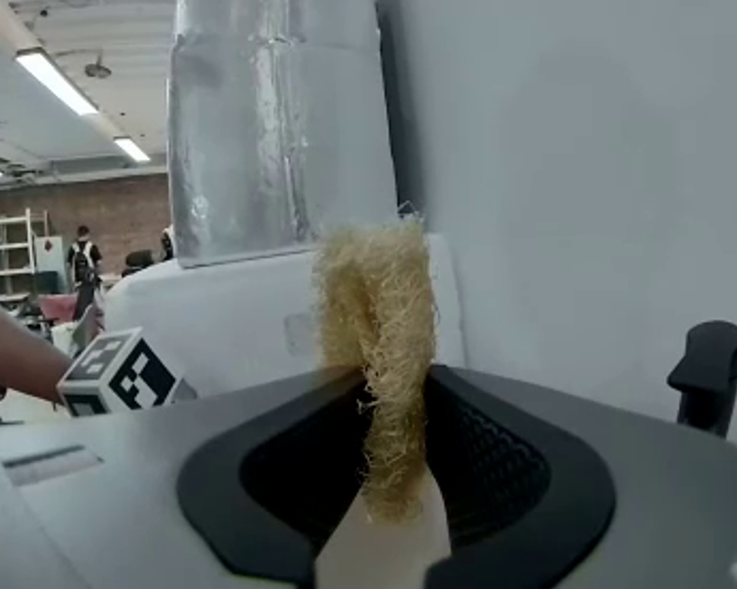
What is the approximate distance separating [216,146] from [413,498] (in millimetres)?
476

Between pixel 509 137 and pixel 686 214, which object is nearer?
pixel 686 214

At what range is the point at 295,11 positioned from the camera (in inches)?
16.08

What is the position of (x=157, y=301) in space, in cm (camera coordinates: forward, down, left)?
(37.6, 1.9, 26.0)

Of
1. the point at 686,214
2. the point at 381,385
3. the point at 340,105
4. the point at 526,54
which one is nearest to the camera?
the point at 381,385

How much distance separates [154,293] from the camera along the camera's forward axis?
1.230 ft

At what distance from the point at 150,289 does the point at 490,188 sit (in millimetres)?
467

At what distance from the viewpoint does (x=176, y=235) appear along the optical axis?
0.419 m

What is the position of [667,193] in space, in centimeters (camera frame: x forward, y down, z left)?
(21.4, -7.8, -27.4)

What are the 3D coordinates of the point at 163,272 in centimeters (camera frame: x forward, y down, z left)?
(41.8, -2.0, 28.2)

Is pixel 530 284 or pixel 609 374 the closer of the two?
pixel 609 374

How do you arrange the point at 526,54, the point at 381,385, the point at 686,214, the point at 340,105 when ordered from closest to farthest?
the point at 381,385, the point at 686,214, the point at 526,54, the point at 340,105

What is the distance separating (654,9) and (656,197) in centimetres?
18.6

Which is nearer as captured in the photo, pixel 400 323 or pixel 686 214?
pixel 400 323

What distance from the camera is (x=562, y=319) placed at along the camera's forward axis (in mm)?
363

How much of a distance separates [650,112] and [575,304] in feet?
0.748

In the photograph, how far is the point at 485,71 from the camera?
36.0 cm

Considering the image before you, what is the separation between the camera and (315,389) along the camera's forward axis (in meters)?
0.097

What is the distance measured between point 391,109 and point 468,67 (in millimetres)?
234

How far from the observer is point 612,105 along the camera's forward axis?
232mm

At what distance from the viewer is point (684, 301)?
0.226 metres

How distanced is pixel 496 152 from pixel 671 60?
0.245 meters

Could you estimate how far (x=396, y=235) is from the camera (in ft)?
0.347
